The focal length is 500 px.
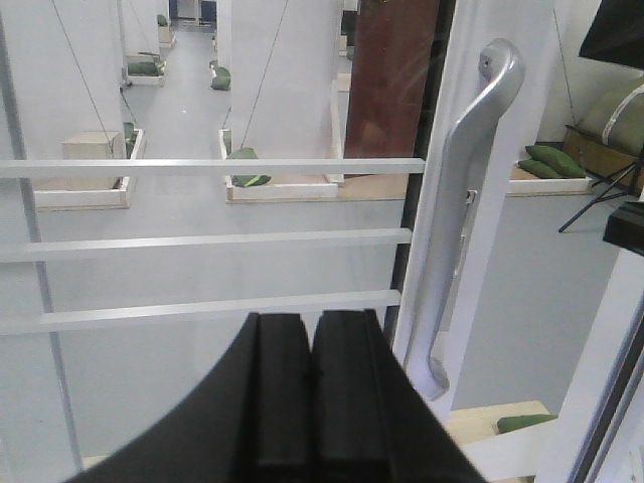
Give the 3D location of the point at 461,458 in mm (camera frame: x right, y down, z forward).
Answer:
(26, 40, 84)

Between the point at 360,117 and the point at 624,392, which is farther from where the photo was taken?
the point at 624,392

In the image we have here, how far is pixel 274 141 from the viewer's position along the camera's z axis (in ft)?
1.288

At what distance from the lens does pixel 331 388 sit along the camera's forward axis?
0.087m

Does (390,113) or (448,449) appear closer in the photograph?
(448,449)

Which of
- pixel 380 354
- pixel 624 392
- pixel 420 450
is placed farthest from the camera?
pixel 624 392

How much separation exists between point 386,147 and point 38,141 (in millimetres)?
271

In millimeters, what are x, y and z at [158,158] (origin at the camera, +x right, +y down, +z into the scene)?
(-115, -47, 377)

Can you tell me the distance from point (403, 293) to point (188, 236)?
200 mm

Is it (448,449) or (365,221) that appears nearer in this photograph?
(448,449)

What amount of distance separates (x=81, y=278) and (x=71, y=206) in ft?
0.209

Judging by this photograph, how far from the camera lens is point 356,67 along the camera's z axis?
386 millimetres

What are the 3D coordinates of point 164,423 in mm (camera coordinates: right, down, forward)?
(-23, 32, 79)

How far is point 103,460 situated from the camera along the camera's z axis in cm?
7.5

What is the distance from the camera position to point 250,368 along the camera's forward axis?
92mm

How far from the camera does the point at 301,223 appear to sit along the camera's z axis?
1.400 feet

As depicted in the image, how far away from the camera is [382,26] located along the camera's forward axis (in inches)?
14.82

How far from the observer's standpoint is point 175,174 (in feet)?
1.229

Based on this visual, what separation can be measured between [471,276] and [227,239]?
236mm

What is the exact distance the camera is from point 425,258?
454mm

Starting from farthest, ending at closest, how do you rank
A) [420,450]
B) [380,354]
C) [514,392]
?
[514,392] → [380,354] → [420,450]

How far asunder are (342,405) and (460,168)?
1.159ft

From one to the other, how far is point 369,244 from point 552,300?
1.903m
